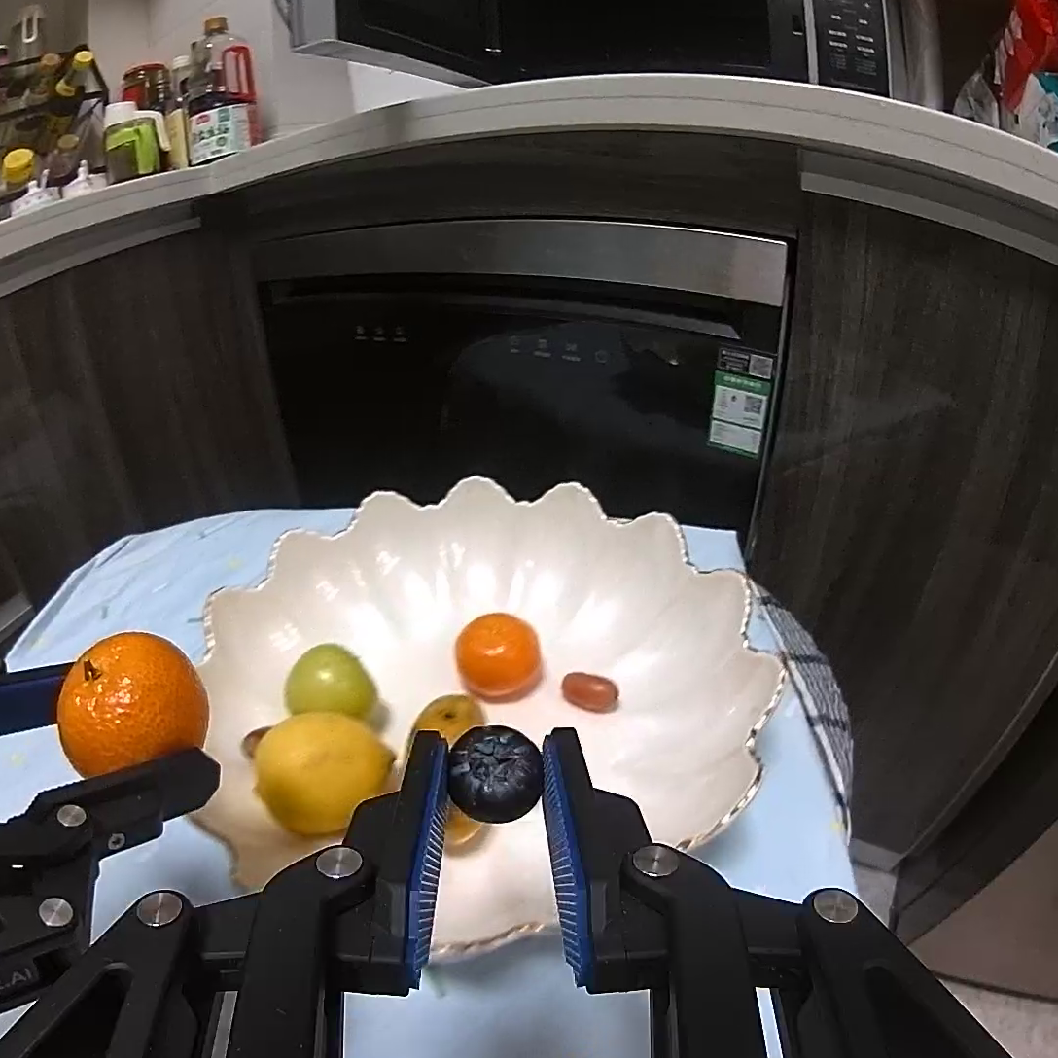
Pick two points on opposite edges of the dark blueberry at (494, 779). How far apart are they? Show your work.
Real size ≈ 2.0 cm
Opposite edges: (494, 725), (494, 824)
Apparent size = 824 − 725 = 99 px
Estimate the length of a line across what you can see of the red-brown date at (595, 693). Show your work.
Real size ≈ 3.1 cm
Opposite edges: (561, 686), (619, 699)
Apparent size = √((619 − 561)² + (699 − 686)²) = 59 px
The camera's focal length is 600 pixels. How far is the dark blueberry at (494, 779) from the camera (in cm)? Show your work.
Distance = focal length × real size ÷ apparent size = 600 × 2.0 ÷ 99 = 12.1 cm
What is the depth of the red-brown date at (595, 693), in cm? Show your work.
Distance = focal length × real size ÷ apparent size = 600 × 3.1 ÷ 59 = 31.5 cm
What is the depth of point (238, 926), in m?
0.07
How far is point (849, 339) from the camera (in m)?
0.34
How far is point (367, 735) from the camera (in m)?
0.25
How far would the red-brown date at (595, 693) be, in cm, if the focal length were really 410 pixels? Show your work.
Distance = focal length × real size ÷ apparent size = 410 × 3.1 ÷ 59 = 21.5 cm
